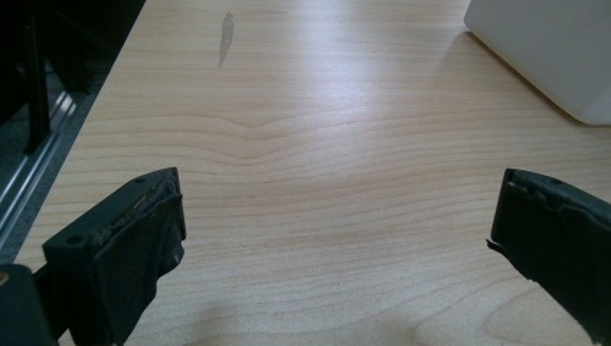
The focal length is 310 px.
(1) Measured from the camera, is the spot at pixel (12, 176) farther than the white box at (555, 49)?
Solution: Yes.
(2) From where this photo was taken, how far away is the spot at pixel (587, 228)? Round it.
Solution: 7 cm.
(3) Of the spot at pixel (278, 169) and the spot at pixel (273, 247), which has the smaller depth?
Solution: The spot at pixel (273, 247).
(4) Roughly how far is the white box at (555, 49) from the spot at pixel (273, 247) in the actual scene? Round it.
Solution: 23 cm.
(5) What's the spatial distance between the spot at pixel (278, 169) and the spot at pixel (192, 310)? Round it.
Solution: 7 cm.
